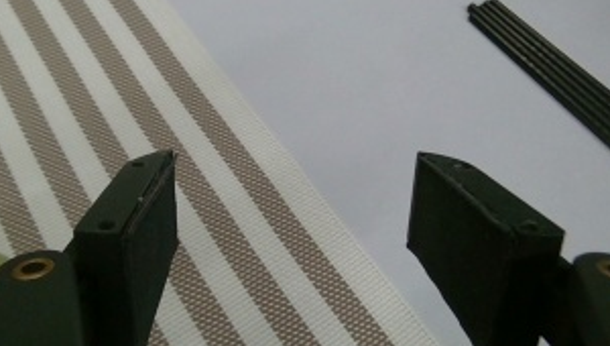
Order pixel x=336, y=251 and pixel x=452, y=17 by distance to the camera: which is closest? pixel x=336, y=251
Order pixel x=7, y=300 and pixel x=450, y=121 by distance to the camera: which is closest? pixel x=7, y=300
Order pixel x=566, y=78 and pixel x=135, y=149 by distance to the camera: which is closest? pixel x=135, y=149
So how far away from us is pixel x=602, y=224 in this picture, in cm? 20.8 cm
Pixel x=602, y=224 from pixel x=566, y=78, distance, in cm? 7.8 cm
